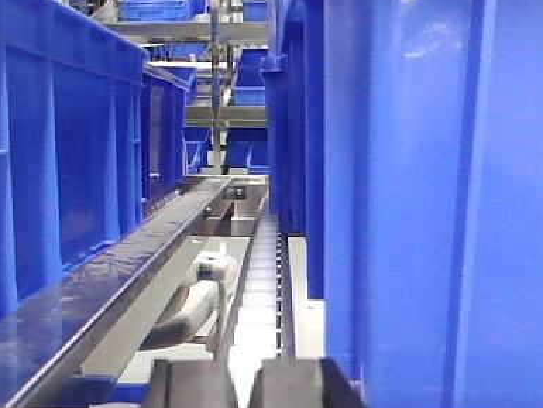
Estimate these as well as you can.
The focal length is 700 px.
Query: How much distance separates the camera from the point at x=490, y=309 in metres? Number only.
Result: 0.204
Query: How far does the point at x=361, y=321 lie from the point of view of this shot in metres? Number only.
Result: 0.216
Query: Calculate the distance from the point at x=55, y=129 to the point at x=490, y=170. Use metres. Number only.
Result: 0.285
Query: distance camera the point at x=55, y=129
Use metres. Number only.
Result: 0.409
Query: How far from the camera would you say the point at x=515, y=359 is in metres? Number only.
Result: 0.207
